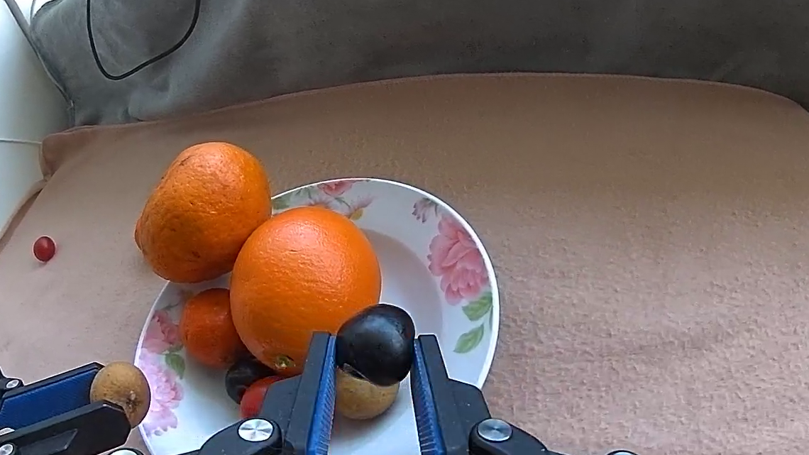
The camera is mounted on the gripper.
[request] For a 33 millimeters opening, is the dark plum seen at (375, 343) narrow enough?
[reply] Yes.
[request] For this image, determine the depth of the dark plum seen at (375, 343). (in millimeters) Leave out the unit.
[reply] 112
